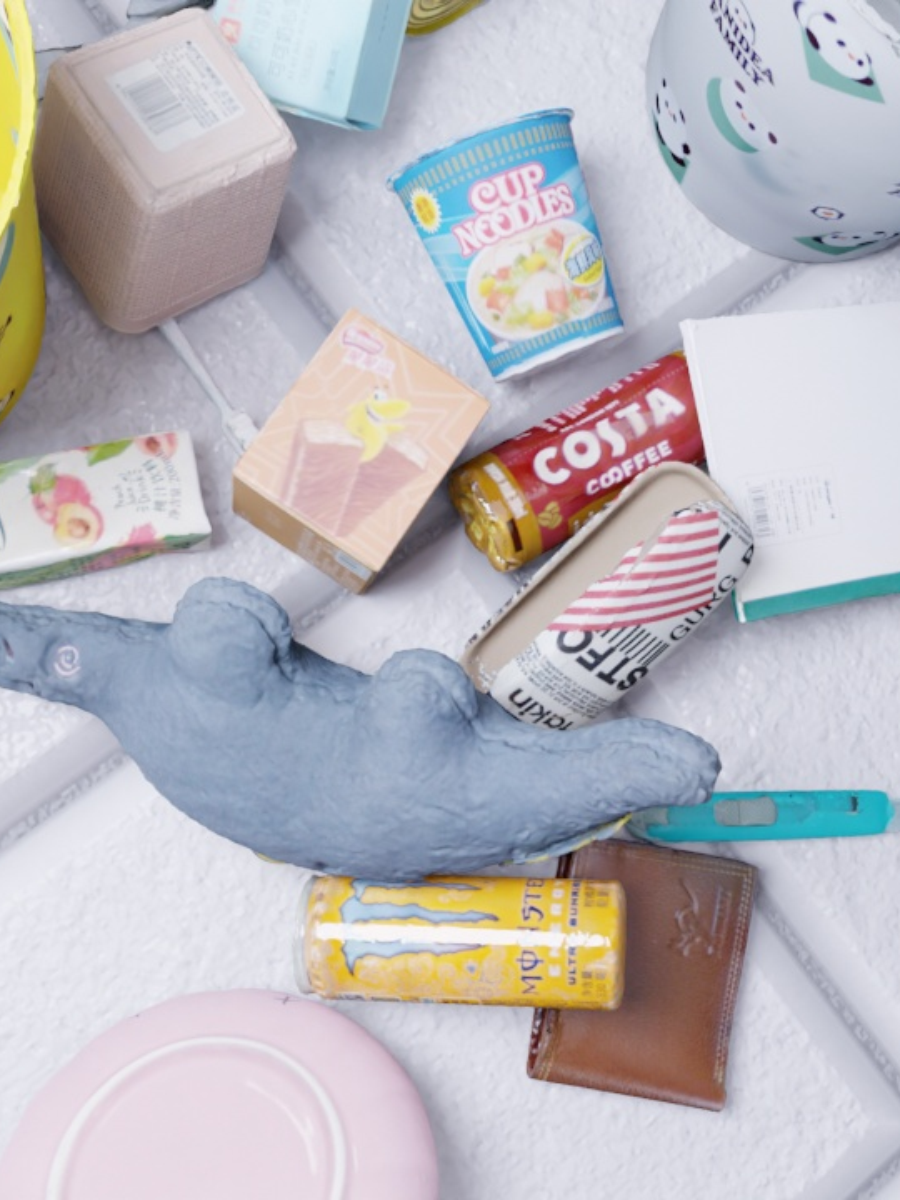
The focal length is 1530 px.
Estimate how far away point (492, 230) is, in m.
0.70
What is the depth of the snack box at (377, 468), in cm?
70.9
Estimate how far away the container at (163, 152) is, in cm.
68.5
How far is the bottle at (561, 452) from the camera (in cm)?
76.0
